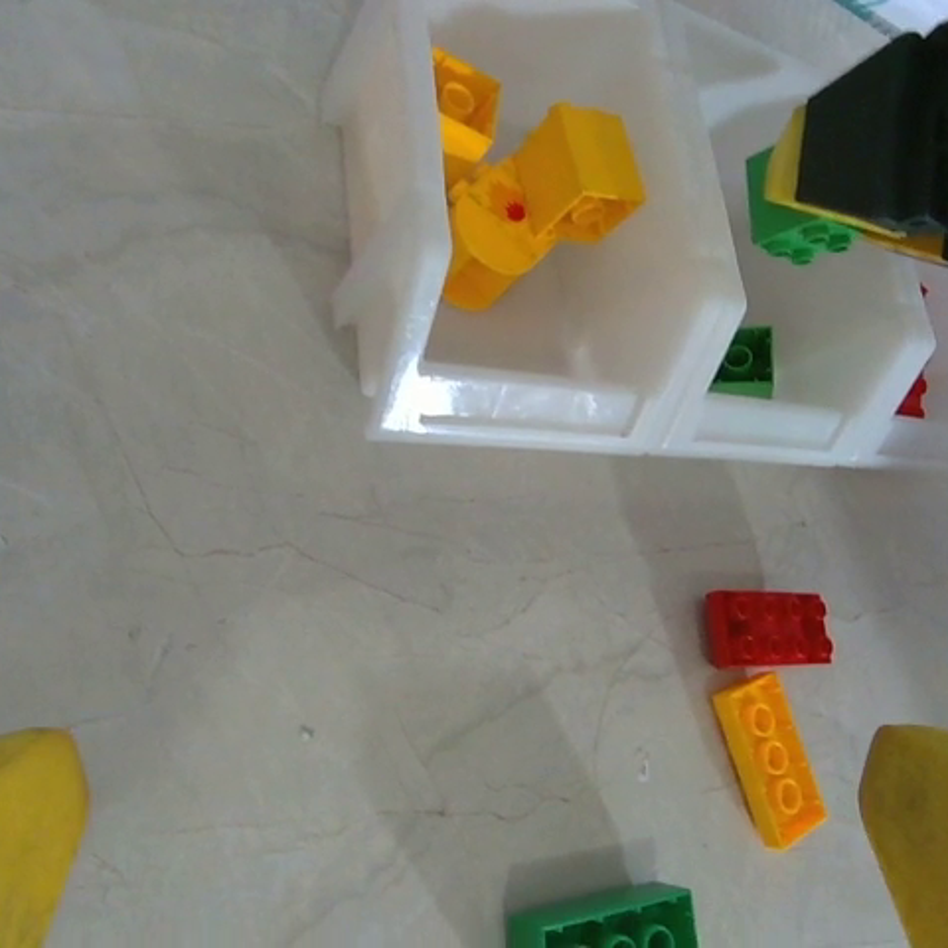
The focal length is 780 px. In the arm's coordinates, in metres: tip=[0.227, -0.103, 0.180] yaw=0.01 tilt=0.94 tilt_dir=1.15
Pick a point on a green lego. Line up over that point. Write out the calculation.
Green lego: pixel (644, 917)
Going straight down, the gripper lands at: (191, 777)
Error right in the image: about 0.152 m
Error up in the image: about -0.046 m
Image right, in the arm's axes = (cos(yaw), sin(yaw)) = (cos(0.01), sin(0.01)) = (1.000, 0.010)
Image up, in the arm's axes = (-sin(yaw), cos(yaw)) = (-0.010, 1.000)
Move = error right * image right + error up * image up = 0.152 * (1.000, 0.010) + (-0.046) * (-0.010, 1.000) = (0.152, -0.044) m
New position = tip + move = (0.227, -0.103) + (0.152, -0.044) = (0.379, -0.147) m
Length of the move = sqrt(0.152^2 + (-0.044)^2) = 0.158 m
Already lined up (within 0.02 m)? 0.158 >= 0.02, so no
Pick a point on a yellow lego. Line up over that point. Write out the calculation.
Yellow lego: pixel (759, 729)
Going straight down, the gripper lands at: (191, 777)
Error right in the image: about 0.226 m
Error up in the image: about 0.018 m
Image right, in the arm's axes = (cos(yaw), sin(yaw)) = (cos(0.01), sin(0.01)) = (1.000, 0.010)
Image up, in the arm's axes = (-sin(yaw), cos(yaw)) = (-0.010, 1.000)
Move = error right * image right + error up * image up = 0.226 * (1.000, 0.010) + 0.018 * (-0.010, 1.000) = (0.226, 0.020) m
New position = tip + move = (0.227, -0.103) + (0.226, 0.020) = (0.453, -0.083) m
Length of the move = sqrt(0.226^2 + 0.020^2) = 0.227 m
Already lined up (within 0.02 m)? 0.227 >= 0.02, so no
